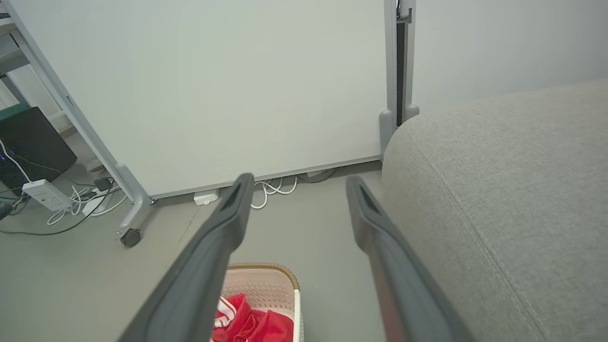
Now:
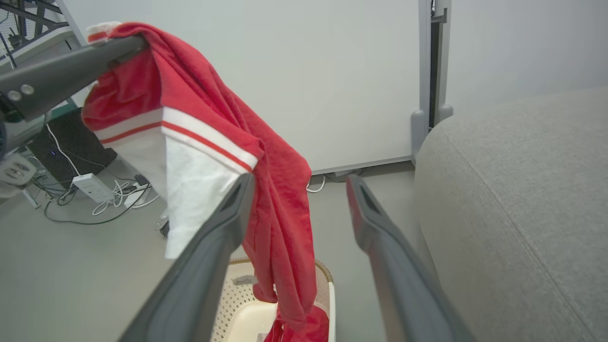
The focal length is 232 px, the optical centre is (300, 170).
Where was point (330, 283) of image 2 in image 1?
[296, 290]
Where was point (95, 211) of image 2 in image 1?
[50, 220]
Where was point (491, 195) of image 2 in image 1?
[451, 197]
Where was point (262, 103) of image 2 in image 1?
[227, 102]
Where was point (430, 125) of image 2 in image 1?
[398, 125]
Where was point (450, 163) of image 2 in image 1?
[413, 163]
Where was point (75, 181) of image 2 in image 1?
[25, 188]
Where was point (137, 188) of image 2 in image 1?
[98, 194]
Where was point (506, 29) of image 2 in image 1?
[468, 30]
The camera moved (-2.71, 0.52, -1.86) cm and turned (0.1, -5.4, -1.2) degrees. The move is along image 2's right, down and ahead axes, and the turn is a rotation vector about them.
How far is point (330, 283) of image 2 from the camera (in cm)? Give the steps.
Match in image 1: (296, 290)
Lens distortion: small
Corrected for the turn = (296, 290) rotated by (-0.1, 5.4, 1.2) degrees = (315, 291)
Disparity in x = 315 - 330 = -15 px
Pixels from centre = 315 - 300 = 15 px
Depth = (focal length × move right - pixels from centre × move ahead) / disparity = (232 × (-2.71) - 15 × (-1.86)) / (-15) = (-628.72 - (-27.9)) / (-15) = -600.82 / (-15) = 40.1 cm
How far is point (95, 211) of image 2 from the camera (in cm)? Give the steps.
Match in image 1: (50, 220)
Lens distortion: too large to triangulate
Depth ≈ 123.2 cm
